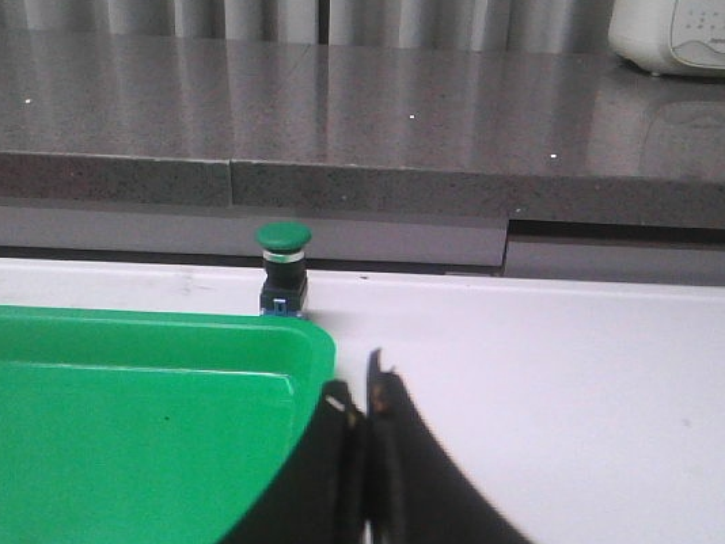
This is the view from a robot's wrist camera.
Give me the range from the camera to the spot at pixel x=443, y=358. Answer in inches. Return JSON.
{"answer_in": 18.1}
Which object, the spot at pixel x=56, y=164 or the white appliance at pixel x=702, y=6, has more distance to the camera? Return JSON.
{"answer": "white appliance at pixel x=702, y=6"}
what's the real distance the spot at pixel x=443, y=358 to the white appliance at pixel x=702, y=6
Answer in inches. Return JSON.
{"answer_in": 25.8}
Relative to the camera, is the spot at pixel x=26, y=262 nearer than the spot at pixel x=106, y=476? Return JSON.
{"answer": false}
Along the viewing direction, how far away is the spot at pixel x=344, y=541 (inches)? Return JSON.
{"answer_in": 2.7}
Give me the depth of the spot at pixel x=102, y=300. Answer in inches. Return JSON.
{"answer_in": 19.9}
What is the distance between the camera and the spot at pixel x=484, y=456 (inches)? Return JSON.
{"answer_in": 14.9}
